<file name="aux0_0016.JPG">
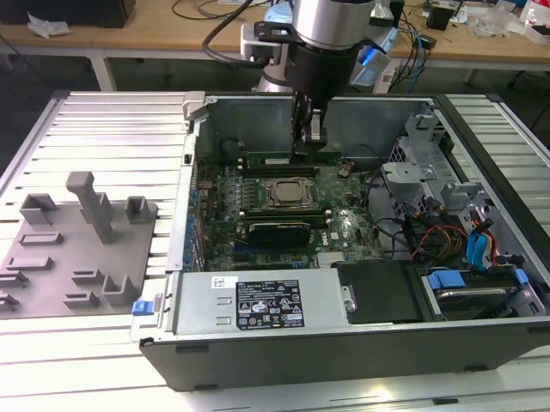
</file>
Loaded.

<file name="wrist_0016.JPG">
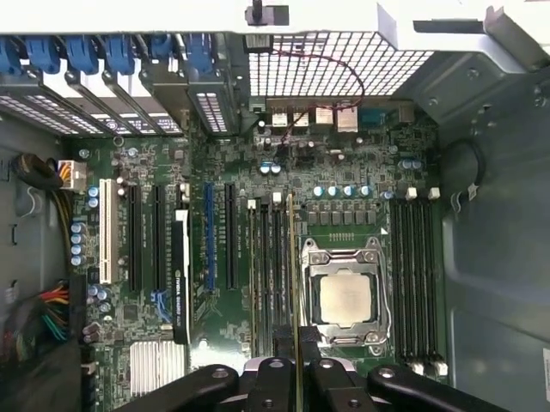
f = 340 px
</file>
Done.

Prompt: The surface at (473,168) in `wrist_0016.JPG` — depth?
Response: Roughly 10 in.

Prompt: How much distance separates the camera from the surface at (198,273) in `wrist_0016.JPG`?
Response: Roughly 9 in.

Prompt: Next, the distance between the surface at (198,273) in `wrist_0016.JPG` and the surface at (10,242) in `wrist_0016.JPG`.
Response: Roughly 5 in.

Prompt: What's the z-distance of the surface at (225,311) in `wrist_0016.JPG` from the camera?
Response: Roughly 11 in.

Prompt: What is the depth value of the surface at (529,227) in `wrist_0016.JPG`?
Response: Roughly 8 in.

